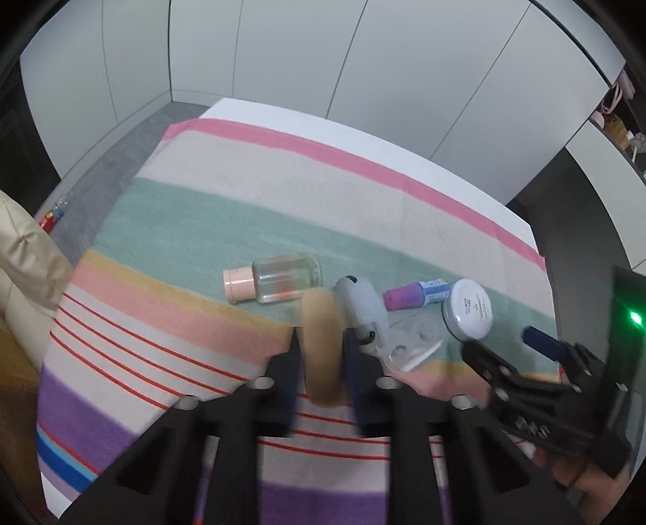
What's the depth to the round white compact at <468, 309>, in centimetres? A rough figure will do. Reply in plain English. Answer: Relative to the camera, the round white compact at <468, 309> sits at a depth of 18 centimetres.
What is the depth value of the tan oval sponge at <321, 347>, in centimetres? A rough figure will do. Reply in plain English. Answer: The camera is separated from the tan oval sponge at <321, 347> by 10 centimetres.
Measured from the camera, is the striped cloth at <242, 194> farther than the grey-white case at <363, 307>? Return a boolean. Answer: True
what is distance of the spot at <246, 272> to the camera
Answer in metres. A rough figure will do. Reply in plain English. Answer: The camera sees the spot at <246, 272> at a depth of 0.14 metres.
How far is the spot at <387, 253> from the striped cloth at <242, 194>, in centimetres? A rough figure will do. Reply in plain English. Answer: The real-world distance between the spot at <387, 253> and the striped cloth at <242, 194> is approximately 13 centimetres.
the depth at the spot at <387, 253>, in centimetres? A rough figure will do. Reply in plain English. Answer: Seen from the camera, the spot at <387, 253> lies at a depth of 20 centimetres.
